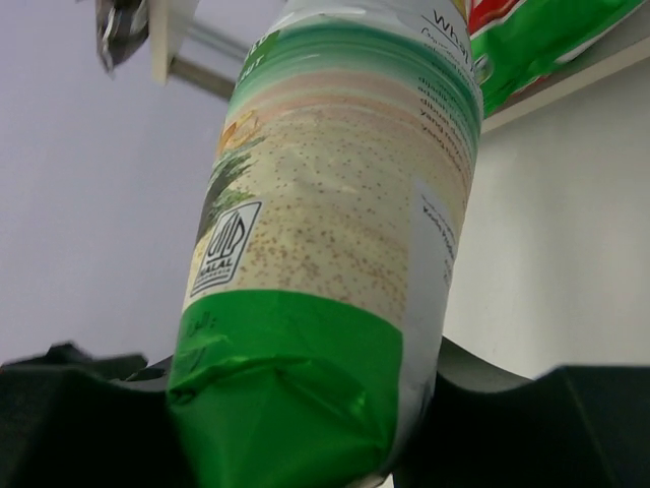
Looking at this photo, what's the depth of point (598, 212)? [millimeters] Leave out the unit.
290

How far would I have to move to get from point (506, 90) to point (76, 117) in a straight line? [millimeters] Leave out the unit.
753

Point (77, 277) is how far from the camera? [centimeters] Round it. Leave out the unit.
71

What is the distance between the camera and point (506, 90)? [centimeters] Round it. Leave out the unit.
28

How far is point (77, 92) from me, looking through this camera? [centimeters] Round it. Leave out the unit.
73

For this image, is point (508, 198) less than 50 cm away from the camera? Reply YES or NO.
YES.

